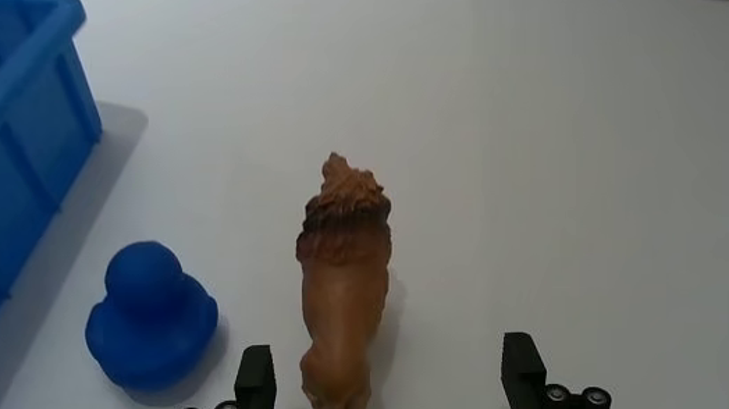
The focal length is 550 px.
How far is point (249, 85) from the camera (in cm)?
33.3
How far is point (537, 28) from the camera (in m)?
0.40
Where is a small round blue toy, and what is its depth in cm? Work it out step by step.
Pixel: (149, 331)
Edges: (106, 275), (189, 371)
Size in the image = √((189 - 106)² + (371 - 275)²) = 127 px
Physical size ≈ 4.6 cm
Distance = focal length · physical size / size in the image = 550 · 4.6 / 127 = 19.9 cm
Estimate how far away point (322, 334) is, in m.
0.17
